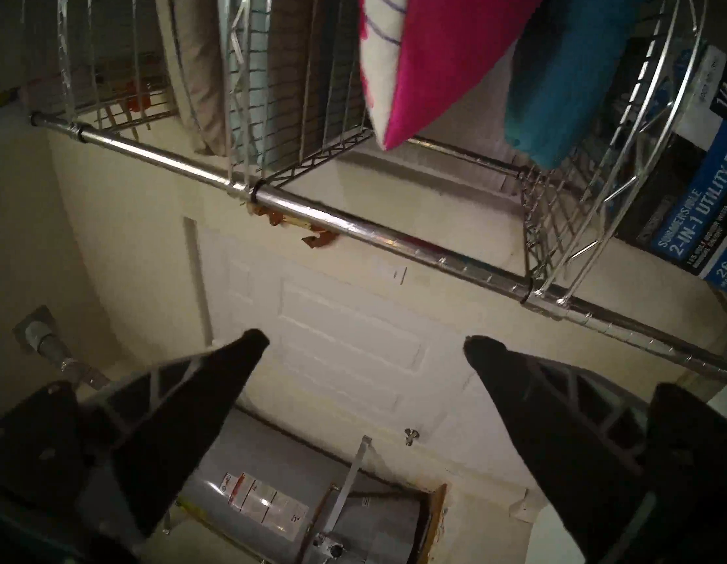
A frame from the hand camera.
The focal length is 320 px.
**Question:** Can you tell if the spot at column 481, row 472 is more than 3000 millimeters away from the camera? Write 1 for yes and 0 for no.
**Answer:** 0

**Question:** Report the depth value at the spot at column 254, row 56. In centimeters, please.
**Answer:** about 31.1 centimeters

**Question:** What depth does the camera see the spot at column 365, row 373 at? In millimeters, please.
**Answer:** about 1368 millimeters

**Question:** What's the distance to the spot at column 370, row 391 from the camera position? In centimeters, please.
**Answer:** about 142.8 centimeters

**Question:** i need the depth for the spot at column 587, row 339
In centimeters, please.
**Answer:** about 86.7 centimeters

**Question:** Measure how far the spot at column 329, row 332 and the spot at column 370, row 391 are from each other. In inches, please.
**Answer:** about 13.8 inches

